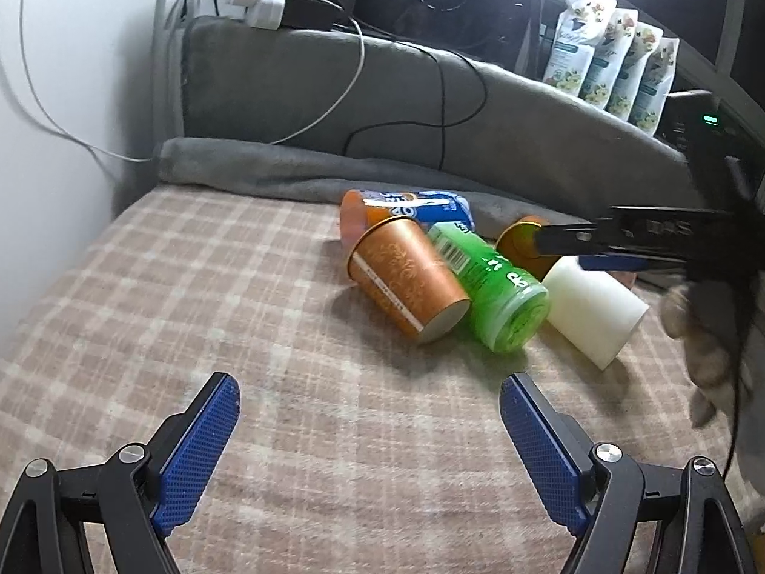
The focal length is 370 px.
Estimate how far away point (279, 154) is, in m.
0.408
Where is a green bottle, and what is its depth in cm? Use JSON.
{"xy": [509, 302], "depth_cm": 25.8}
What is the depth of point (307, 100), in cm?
41.0
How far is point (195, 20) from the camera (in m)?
0.355
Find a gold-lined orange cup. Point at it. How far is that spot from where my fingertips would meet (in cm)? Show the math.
Where the fingertips would meet: pixel (369, 372), depth ≈ 13.1 cm
Gold-lined orange cup: pixel (395, 262), depth ≈ 27.0 cm
Forward = object depth − fingertip depth = 27.0 − 13.1 = 13.9 cm
Right of the fingertips ≈ 1.8 cm
Down from the fingertips ≈ -4.4 cm
Distance = √(forward² + right² + down²) = √(13.9² + 1.8² + (-4.4)²) = 14.7 cm
